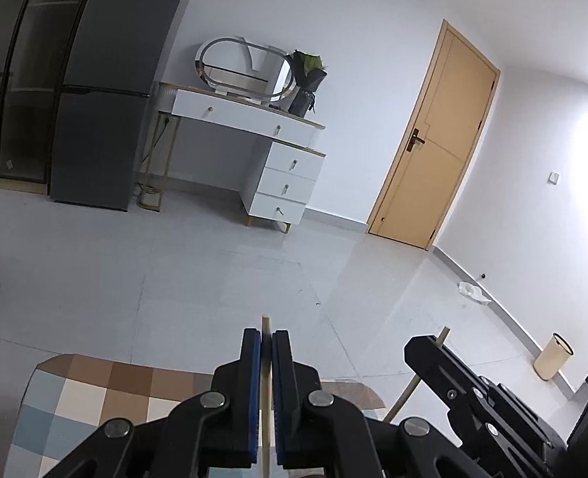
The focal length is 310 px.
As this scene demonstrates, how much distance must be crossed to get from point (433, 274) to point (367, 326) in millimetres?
1406

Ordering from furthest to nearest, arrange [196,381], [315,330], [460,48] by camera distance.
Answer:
[460,48] > [315,330] > [196,381]

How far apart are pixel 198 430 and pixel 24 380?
858 mm

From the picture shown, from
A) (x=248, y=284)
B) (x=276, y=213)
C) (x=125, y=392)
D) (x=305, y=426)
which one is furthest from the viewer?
(x=276, y=213)

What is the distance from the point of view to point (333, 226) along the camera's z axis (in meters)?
2.545

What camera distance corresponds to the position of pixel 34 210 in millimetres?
1153

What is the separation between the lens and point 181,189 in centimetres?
203.4

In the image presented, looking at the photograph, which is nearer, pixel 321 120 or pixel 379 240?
pixel 321 120

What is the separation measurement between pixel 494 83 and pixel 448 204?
4.709 ft

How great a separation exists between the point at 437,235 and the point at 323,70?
213.7 cm

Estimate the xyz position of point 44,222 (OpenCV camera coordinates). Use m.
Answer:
(-1.184, -0.111, 1.111)

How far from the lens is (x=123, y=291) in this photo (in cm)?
97.7

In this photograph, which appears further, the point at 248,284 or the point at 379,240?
the point at 379,240

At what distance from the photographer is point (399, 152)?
245.0 centimetres

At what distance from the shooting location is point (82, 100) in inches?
44.06

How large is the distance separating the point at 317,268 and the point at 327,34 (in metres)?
1.610

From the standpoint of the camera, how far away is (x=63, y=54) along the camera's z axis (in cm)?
102.1

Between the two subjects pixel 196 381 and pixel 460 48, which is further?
pixel 460 48

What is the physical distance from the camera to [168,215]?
1638 millimetres

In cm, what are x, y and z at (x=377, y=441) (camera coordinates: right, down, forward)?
(2.3, 5.1, 6.5)

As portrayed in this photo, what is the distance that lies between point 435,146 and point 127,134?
2.460 m

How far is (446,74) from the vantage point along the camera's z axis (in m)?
2.192

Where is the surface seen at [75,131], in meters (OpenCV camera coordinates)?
(-1.061, -0.570, 1.175)
